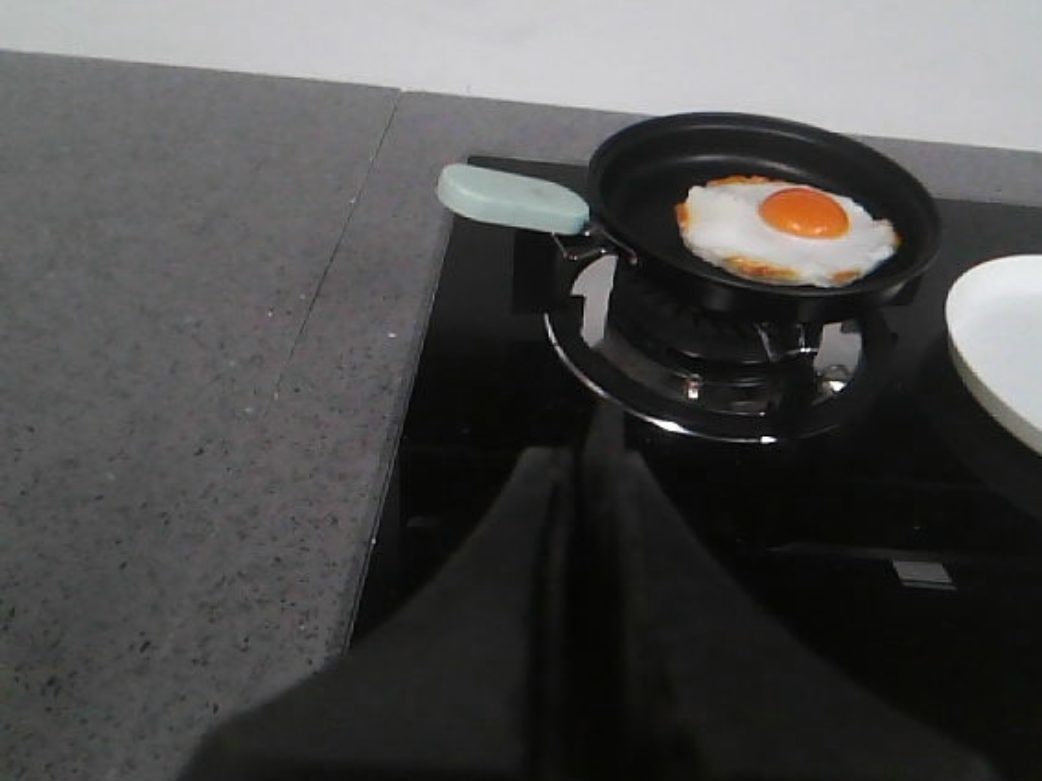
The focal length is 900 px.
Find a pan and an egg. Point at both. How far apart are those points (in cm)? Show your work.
Pan: pixel (645, 166), depth ≈ 46.3 cm
Egg: pixel (770, 231), depth ≈ 42.2 cm
Difference across the image ≈ 6.7 cm
Depth difference = 46.3 − 42.2 = 4.1 cm
Total distance = √(difference across the image² + depth difference²) = √(6.7² + 4.1²) = 7.9 cm
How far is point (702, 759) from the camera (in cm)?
5.4
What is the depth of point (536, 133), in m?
0.649
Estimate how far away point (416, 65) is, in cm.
67.6
